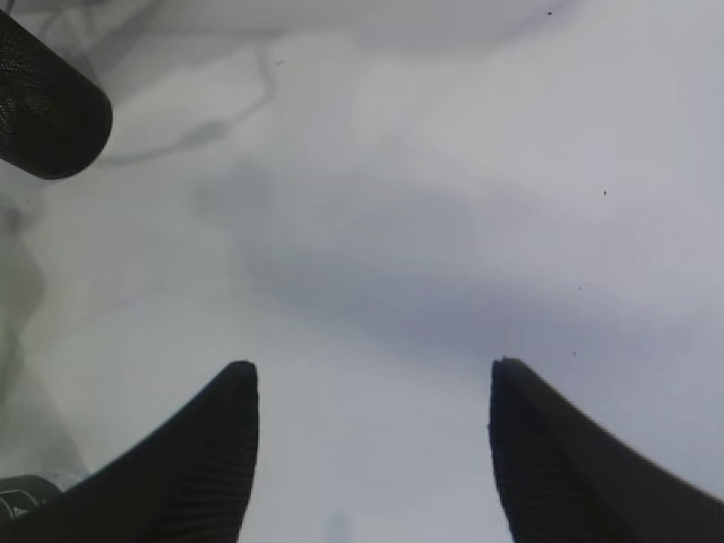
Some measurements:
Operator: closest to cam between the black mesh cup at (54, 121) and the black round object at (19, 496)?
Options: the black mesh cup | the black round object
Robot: the black round object
